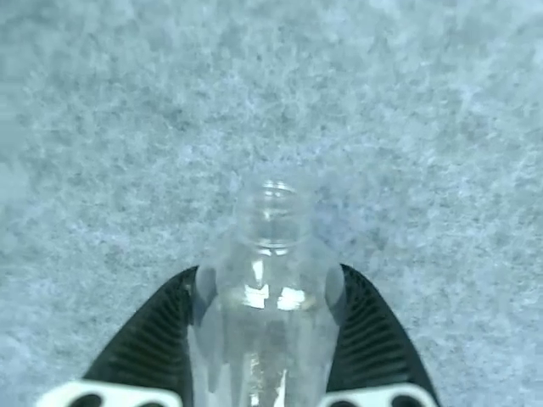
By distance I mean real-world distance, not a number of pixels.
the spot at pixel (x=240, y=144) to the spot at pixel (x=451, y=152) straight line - 0.059 metres.
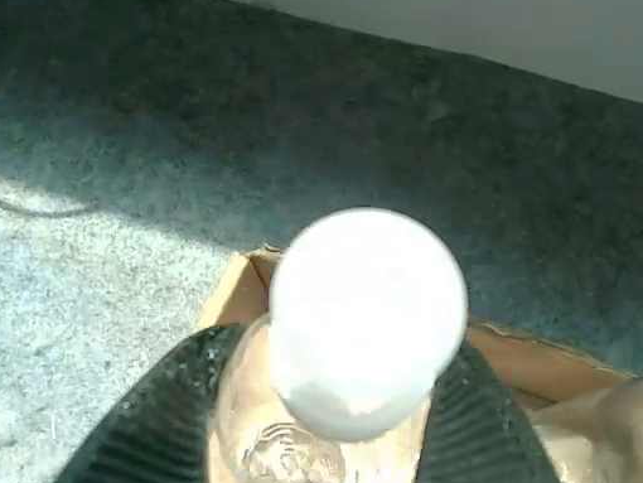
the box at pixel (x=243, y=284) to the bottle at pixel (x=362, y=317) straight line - 0.100 metres.
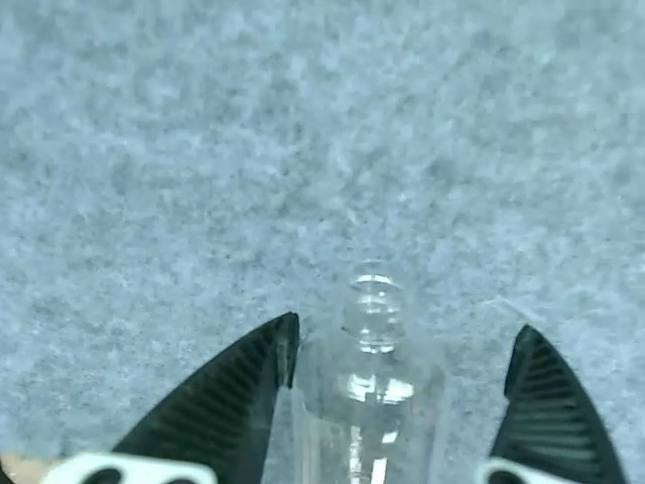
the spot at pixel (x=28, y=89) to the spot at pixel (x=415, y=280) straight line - 0.109 metres.
